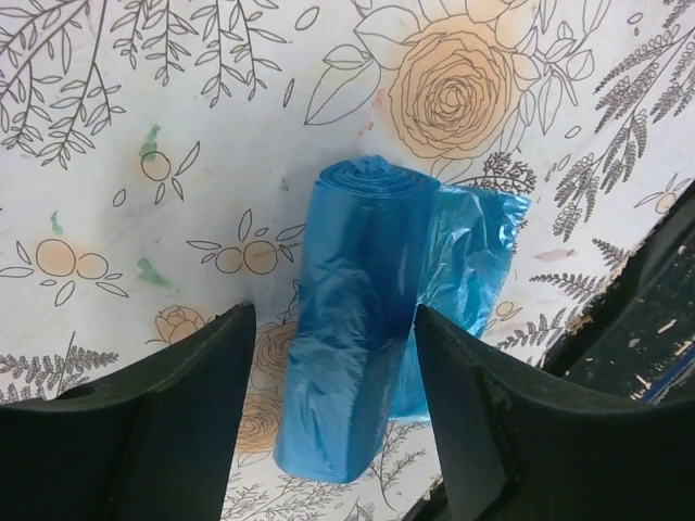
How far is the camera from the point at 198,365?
94 millimetres

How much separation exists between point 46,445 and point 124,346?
0.107 metres

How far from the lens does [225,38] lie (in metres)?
0.107

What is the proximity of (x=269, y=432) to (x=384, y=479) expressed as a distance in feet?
0.246

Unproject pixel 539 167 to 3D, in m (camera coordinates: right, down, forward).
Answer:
(0.068, -0.033, 0.144)

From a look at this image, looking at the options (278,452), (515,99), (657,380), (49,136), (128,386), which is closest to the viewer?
(128,386)

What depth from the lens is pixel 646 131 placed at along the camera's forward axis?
146 mm

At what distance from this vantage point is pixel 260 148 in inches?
4.83

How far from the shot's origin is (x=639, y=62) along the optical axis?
0.132m

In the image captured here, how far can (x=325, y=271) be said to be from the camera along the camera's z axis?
0.124 m

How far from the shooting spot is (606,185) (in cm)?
15.4

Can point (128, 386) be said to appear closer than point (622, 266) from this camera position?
Yes

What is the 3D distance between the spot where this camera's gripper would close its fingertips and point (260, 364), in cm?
3.8

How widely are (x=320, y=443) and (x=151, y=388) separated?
8.6 centimetres

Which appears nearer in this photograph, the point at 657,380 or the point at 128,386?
the point at 128,386

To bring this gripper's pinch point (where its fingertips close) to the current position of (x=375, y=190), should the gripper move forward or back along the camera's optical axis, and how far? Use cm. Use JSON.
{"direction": "back", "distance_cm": 3.3}

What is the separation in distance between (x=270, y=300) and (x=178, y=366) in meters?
0.062

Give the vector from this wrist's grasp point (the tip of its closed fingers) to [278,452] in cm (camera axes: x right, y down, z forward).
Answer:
(-2.2, 5.3, 1.1)

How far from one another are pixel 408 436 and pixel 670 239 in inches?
5.74

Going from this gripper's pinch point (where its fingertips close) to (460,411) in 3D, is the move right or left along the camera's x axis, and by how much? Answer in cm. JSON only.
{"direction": "right", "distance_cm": 3.0}

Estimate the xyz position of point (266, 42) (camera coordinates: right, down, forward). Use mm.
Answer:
(-19, -57, 110)

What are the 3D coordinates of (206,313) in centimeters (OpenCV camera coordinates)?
(-4.6, 1.7, 14.7)

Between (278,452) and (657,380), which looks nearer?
(278,452)

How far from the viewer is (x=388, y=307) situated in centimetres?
12.8

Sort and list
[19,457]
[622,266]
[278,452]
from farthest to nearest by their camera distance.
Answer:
[622,266]
[278,452]
[19,457]

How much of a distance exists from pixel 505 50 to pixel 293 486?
0.668ft

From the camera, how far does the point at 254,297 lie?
0.148 metres
